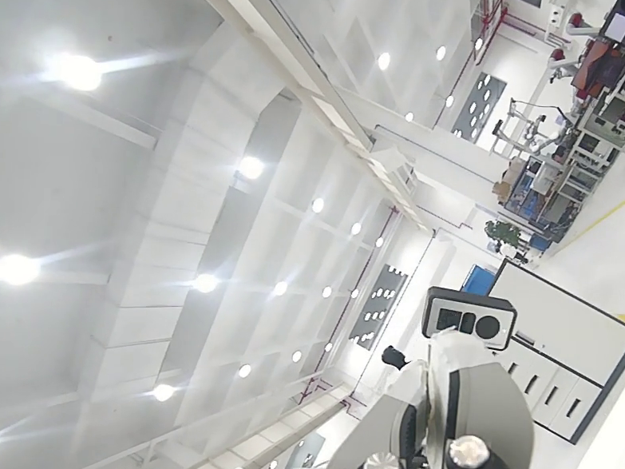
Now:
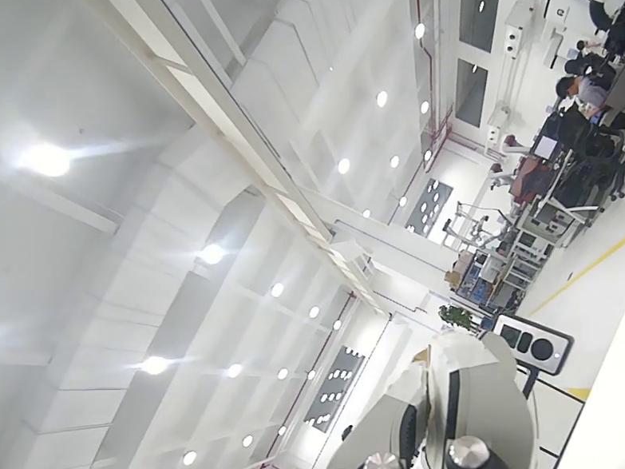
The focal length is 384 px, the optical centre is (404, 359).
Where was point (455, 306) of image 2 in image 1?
[503, 221]
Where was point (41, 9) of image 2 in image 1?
out of view
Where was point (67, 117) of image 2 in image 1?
[91, 23]
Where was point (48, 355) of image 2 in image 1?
[103, 276]
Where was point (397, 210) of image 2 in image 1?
[442, 112]
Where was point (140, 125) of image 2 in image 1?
[167, 26]
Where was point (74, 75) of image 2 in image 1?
out of view
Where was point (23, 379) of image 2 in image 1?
[84, 300]
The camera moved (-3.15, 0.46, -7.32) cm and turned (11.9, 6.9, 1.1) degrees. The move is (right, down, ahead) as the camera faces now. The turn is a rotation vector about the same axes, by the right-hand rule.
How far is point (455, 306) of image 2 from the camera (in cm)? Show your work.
In image 1: (503, 221)
Lens distortion: small
Without the rotation = (503, 221) rotated by (-11.9, -6.9, -1.1) degrees = (449, 307)
Shift in x = 449 - 455 = -6 px, too small to triangulate
Estimated depth ~ 653.5 cm
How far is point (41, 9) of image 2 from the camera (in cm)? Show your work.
In image 1: out of view, so can't triangulate
Estimated depth ~ 218.8 cm
